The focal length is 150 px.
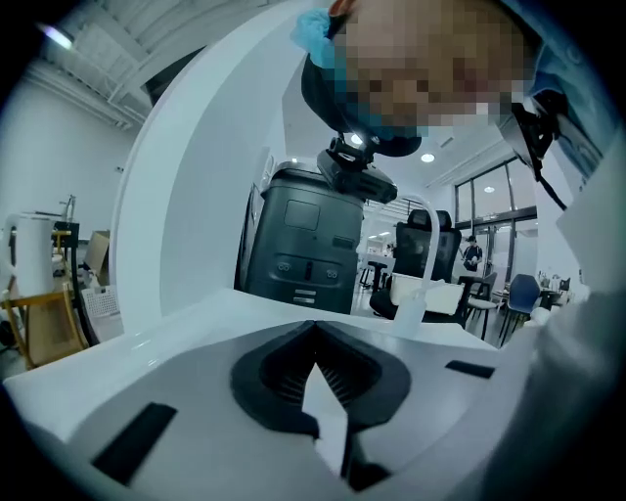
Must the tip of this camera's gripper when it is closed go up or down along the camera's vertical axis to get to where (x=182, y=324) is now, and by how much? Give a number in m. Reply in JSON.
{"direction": "down", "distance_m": 0.069}

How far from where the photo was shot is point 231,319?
0.252 m

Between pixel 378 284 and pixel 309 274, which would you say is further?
pixel 378 284

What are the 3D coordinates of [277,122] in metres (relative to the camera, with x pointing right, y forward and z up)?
(-0.596, 1.961, 2.105)

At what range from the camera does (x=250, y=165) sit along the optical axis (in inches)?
14.19

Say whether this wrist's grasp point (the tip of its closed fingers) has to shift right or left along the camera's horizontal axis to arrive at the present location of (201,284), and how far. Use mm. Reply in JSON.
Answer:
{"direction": "left", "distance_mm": 242}

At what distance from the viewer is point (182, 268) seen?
20.8 centimetres

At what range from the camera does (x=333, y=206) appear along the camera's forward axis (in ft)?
2.199

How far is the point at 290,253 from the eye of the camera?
64.4 cm

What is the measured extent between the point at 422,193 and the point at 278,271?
727.1 centimetres

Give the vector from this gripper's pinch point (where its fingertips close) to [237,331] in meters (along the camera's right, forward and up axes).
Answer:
(-0.145, 0.119, -0.092)

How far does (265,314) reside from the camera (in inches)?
11.49

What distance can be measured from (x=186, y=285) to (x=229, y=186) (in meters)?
0.228

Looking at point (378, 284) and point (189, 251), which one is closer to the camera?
point (189, 251)

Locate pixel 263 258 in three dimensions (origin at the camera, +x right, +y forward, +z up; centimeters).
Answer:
(-22.4, 64.4, -3.9)

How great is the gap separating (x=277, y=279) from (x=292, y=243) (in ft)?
0.576

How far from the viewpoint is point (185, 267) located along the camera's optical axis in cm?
21.5

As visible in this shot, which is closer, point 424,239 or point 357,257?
point 357,257

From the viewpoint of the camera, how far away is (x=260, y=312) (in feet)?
0.965

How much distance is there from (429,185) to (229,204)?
7.423 m

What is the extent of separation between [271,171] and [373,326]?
85.63 inches

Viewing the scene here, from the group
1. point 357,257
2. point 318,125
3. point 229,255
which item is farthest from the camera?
point 318,125

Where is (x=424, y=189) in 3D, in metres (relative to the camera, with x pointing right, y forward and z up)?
(4.797, 5.291, 2.648)

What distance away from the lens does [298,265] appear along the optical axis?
64.8cm

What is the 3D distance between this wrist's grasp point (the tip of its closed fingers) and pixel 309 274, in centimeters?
55.0

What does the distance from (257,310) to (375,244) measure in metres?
5.363

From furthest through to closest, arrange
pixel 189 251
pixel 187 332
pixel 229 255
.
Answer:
pixel 229 255
pixel 189 251
pixel 187 332
